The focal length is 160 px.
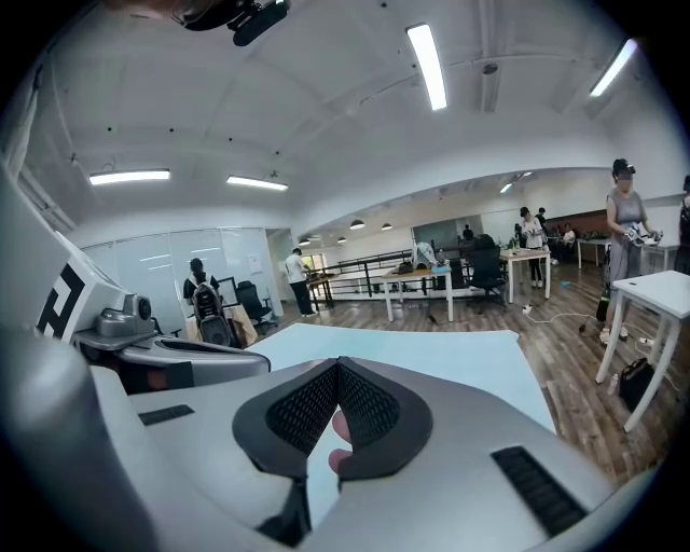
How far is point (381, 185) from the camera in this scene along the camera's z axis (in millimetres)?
2816

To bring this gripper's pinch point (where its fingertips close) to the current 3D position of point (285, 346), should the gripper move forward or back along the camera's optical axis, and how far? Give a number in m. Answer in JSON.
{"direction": "forward", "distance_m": 0.641}

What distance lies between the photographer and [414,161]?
239.3cm

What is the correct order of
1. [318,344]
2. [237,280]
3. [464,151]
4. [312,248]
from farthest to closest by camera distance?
[312,248], [237,280], [464,151], [318,344]

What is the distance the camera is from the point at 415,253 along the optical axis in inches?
83.56

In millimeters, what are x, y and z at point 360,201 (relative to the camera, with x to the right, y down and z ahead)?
(337, -1518, 3095)

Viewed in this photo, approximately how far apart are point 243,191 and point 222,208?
0.621m

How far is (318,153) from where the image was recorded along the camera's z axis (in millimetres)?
2864

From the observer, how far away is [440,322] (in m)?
1.869

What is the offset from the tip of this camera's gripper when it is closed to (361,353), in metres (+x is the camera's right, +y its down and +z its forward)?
(0.076, 0.243, 0.487)

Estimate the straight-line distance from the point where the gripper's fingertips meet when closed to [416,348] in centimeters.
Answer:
54.6

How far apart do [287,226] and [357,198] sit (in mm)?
1951

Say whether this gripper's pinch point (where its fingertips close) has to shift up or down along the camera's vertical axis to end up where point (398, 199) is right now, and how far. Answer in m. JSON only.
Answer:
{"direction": "up", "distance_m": 1.500}

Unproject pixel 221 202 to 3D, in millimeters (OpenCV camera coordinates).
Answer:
(-2487, -1517, 2696)

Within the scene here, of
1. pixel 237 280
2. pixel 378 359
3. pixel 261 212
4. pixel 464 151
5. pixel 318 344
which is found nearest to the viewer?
pixel 378 359

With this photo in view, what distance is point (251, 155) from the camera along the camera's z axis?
7.767ft

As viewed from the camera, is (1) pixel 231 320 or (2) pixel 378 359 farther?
(1) pixel 231 320

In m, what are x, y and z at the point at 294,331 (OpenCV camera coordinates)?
(-0.291, 0.327, 0.921)

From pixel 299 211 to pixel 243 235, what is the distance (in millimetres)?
1582

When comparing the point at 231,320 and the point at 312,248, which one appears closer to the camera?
the point at 231,320

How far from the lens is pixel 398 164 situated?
2546mm

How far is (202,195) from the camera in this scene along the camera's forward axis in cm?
237.7

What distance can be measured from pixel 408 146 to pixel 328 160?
1720 millimetres

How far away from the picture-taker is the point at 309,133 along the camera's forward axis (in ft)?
7.482

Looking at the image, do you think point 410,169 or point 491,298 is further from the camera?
point 410,169

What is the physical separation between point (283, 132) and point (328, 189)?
1.530 meters

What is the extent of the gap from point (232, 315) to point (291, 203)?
128.85 inches
